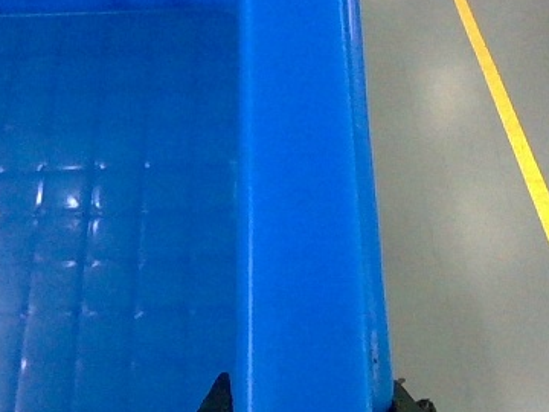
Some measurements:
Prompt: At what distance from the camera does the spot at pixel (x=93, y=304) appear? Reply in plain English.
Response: The camera is separated from the spot at pixel (x=93, y=304) by 9.2 inches.

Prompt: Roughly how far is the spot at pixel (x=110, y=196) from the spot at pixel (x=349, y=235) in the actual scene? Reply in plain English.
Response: From the spot at pixel (x=110, y=196) to the spot at pixel (x=349, y=235) it is 7.7 inches.

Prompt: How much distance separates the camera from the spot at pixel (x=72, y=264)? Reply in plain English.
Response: Along the camera's viewing axis, the spot at pixel (x=72, y=264) is 9.5 inches out.

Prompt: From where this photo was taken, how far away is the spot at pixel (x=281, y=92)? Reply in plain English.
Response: The camera depth at the spot at pixel (x=281, y=92) is 3.3 inches.

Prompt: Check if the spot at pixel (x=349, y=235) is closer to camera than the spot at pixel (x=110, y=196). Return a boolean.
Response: True

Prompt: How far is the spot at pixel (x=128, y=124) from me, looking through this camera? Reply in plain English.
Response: From the viewpoint of this photo, the spot at pixel (x=128, y=124) is 10.6 inches away.

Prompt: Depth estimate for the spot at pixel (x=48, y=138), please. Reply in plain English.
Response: From the look of it, the spot at pixel (x=48, y=138) is 10.6 inches from the camera.

